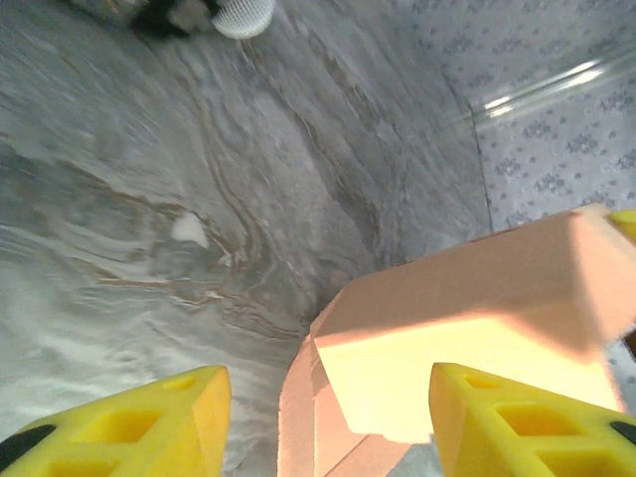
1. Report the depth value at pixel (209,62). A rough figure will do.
about 10 inches
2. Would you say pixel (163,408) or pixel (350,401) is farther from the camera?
pixel (350,401)
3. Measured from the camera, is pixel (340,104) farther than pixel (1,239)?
yes
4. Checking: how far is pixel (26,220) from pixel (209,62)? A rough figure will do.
about 6 inches
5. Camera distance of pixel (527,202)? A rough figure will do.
about 29 inches
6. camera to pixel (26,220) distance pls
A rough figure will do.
about 6 inches
